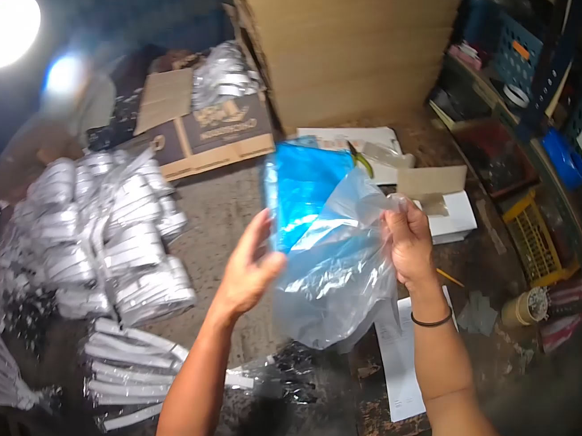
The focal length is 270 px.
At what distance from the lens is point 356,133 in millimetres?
856

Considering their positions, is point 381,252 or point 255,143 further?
point 255,143

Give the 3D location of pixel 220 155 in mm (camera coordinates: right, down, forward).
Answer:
(-192, -171, 716)

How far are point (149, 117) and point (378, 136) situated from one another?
72.1 centimetres

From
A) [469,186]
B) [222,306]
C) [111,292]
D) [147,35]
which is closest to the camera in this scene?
[222,306]

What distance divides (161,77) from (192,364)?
883 mm

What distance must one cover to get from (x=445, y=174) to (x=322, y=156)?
14.02 inches

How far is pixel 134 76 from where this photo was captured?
98.2cm

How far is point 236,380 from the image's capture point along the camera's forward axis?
558 mm

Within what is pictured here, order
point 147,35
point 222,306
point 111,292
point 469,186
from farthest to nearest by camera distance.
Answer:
point 147,35 > point 469,186 > point 111,292 > point 222,306

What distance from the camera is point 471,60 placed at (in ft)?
1.907

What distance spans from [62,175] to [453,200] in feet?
3.539

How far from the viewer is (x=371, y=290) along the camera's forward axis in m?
0.334

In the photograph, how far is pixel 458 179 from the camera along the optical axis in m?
0.624

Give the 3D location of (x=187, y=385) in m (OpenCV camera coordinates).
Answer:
(-0.133, 0.223, 0.292)

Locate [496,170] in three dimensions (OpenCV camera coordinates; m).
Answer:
(0.851, -0.198, 0.876)

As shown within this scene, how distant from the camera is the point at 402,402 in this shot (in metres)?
0.492

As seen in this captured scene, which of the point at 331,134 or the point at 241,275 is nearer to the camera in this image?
the point at 241,275

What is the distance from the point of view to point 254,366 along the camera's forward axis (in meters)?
0.572

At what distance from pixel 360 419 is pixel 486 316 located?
0.414 meters

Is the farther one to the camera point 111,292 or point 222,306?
point 111,292

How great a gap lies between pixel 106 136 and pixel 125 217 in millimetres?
612

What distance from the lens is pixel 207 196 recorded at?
81.3cm
